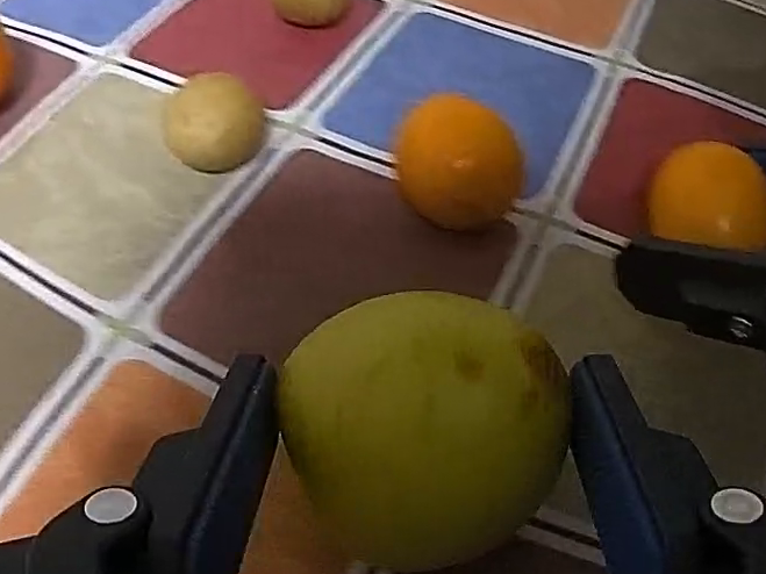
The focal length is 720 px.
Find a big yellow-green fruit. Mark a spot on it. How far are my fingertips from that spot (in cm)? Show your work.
Where the fingertips would meet: at (420, 374), depth ≈ 13.1 cm
Big yellow-green fruit: at (423, 425), depth ≈ 9.9 cm
Forward = object depth − fingertip depth = 9.9 − 13.1 = -3.2 cm
Right of the fingertips ≈ 0.0 cm
Down from the fingertips ≈ -0.1 cm
Distance = √(forward² + right² + down²) = √((-3.2)² + 0.0² + (-0.1)²) = 3.2 cm
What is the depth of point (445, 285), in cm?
17.1
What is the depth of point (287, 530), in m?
0.129
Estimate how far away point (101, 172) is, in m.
0.187
